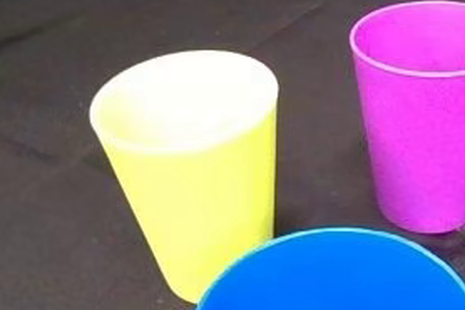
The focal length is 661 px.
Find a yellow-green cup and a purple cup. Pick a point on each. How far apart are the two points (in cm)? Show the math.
Yellow-green cup: pixel (186, 163), depth ≈ 20.1 cm
Purple cup: pixel (434, 111), depth ≈ 23.4 cm
Offset in the image plane ≈ 8.3 cm
Depth offset = 23.4 - 20.1 = 3.3 cm
Total distance = sqrt(offset in the image plane^2 + depth offset^2) = sqrt(8.3^2 + 3.3^2) = 8.9 cm
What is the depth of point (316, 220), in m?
0.292
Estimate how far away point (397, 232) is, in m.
0.281
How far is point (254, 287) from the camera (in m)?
0.169
